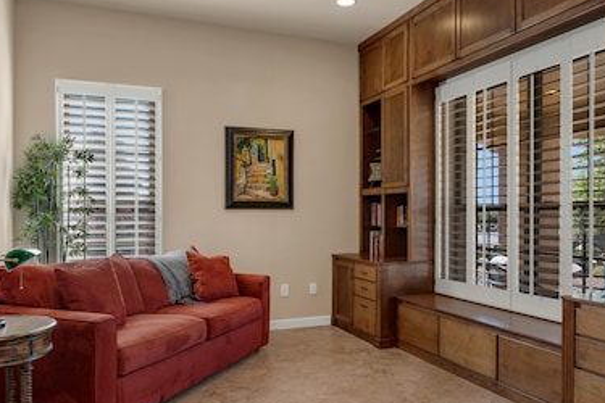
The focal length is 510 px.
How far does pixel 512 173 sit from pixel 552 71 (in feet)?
2.52

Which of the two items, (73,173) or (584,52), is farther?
(73,173)

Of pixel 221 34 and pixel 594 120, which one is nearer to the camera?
pixel 594 120

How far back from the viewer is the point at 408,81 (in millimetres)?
4759

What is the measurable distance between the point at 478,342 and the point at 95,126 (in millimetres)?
3741

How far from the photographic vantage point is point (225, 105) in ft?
16.9

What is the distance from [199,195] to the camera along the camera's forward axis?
5026mm

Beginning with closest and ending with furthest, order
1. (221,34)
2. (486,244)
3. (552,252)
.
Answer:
1. (552,252)
2. (486,244)
3. (221,34)

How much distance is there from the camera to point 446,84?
4.66 metres

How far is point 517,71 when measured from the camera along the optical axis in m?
3.81

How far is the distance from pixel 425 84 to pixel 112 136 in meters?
2.92

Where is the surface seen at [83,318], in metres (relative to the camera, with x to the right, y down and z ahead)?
(-1.18, 0.63, 2.76)

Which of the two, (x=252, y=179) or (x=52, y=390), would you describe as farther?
(x=252, y=179)

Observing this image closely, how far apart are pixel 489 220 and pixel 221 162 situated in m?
2.60

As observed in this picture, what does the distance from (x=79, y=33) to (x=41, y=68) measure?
18.5 inches

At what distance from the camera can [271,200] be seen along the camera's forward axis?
5306 millimetres

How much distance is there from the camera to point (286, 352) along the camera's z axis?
448cm

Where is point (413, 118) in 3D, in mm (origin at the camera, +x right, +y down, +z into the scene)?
(1039, -769, 4732)

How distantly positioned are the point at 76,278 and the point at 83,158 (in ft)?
4.96

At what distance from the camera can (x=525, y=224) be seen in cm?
369

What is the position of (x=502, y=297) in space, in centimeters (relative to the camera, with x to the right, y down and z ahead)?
(157, 76, 394)

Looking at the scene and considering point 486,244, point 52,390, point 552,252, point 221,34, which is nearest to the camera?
point 52,390

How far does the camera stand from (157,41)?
493cm
